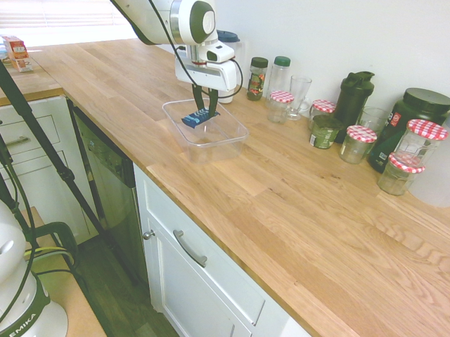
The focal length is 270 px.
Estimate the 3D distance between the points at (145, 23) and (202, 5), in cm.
13.0
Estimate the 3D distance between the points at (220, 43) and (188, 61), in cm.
10.4
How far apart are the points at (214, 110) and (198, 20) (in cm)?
28.2
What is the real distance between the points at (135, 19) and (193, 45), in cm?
15.7
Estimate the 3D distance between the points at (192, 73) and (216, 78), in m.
0.086
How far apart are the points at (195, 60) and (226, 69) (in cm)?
9.8
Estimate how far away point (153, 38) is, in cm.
62.7
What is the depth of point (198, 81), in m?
0.777
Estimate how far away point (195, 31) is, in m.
0.587
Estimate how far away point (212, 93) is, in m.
0.778
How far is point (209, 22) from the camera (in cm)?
61.3
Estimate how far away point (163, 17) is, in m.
0.584
